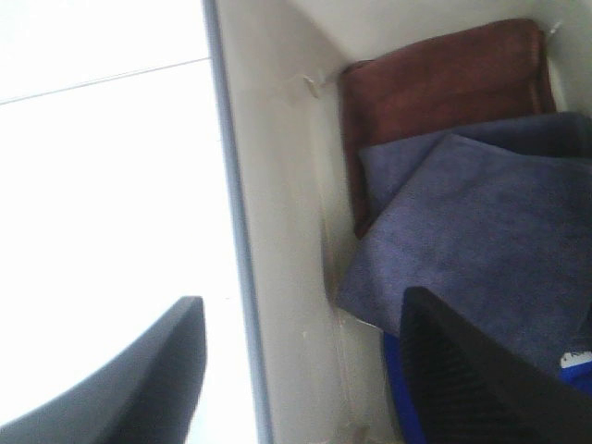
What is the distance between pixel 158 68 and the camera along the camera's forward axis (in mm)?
455

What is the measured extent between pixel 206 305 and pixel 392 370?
0.555 feet

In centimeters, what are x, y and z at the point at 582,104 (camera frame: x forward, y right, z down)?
(35.6, 21.8, -7.7)

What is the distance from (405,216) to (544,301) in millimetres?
106

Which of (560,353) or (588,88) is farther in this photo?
(588,88)

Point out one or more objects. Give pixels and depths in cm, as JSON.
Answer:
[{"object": "brown towel", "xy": [435, 83], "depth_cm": 38.6}, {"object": "folded blue-grey towel", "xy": [481, 213], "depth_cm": 33.9}]

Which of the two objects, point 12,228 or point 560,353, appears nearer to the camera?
point 560,353

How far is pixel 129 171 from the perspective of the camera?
44.7 centimetres

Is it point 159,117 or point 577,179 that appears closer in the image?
point 577,179

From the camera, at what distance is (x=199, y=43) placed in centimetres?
44.9

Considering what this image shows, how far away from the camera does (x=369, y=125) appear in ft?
1.311

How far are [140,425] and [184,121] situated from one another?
1.296 ft

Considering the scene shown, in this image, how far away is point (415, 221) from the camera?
347 mm

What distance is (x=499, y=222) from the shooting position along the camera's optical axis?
0.334 meters

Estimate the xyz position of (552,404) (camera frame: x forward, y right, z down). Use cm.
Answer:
(6.8, 3.7, 2.9)

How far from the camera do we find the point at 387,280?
1.111 ft

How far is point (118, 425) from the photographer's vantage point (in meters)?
0.066

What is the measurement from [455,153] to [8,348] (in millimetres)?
445
